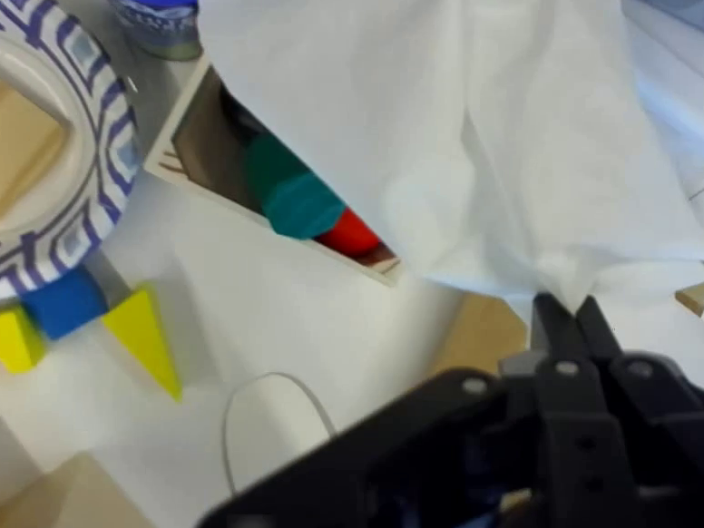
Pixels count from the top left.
[request] Which sits further from the lens, the thin white tissue at (464, 111) or pixel (272, 308)?
[reply] Pixel (272, 308).
[request] In terms of distance from the camera, does pixel (196, 393) exceed pixel (419, 90)? Yes or no?
[reply] Yes.
[request] Next, the distance between pixel (111, 56) and the thin white tissue at (464, 111). Round it.
[reply] 10 inches.
[request] What is the distance between the camera and pixel (470, 154)? Round it.
[reply] 6 inches.
[request] checking depth order, pixel (102, 254) or pixel (364, 196) nearer the camera?
[reply] Pixel (364, 196).
[request] If I'm looking through this camera, how far away is pixel (111, 56)? Round it.
[reply] 14 inches.
[request] distance pixel (470, 154) and pixel (272, 308)
Round it.
[reply] 10 inches.
[request] What distance separates pixel (196, 393) from pixel (102, 254)? Round it.
[reply] 4 inches.
